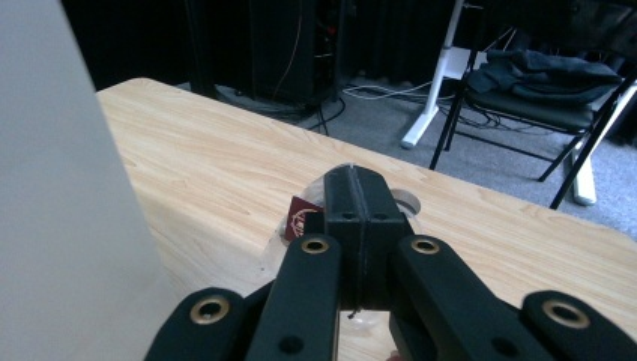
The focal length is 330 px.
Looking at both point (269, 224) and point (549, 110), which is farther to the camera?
point (549, 110)

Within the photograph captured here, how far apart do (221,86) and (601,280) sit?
181.7cm

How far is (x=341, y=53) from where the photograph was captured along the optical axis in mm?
1580

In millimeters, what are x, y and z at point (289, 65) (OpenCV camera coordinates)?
(-138, -550, 1565)

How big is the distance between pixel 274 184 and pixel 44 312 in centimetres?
30.0

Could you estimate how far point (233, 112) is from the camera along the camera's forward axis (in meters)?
0.541

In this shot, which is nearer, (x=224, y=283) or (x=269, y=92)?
(x=224, y=283)

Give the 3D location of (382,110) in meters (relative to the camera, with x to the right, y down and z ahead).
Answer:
(0.371, -0.400, 1.883)

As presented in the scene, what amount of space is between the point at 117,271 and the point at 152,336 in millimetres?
53

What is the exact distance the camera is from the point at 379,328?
0.874 feet

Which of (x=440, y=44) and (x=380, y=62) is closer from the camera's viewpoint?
(x=440, y=44)

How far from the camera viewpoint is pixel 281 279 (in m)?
0.063

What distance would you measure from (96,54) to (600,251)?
62.55 inches

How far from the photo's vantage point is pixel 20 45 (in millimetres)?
81

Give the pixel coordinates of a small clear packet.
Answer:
[301, 218]

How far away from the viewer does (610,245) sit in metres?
0.350

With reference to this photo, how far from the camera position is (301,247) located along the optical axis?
0.073 m

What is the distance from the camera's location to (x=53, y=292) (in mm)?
107
